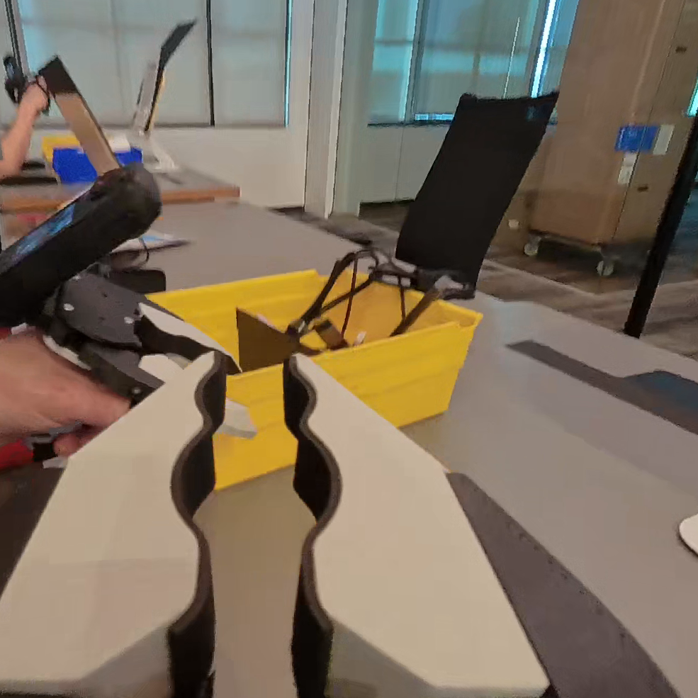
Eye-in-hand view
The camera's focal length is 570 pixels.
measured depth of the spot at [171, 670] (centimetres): 6
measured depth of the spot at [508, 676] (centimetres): 6
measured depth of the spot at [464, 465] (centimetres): 50
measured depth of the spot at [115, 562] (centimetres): 7
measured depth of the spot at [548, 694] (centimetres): 6
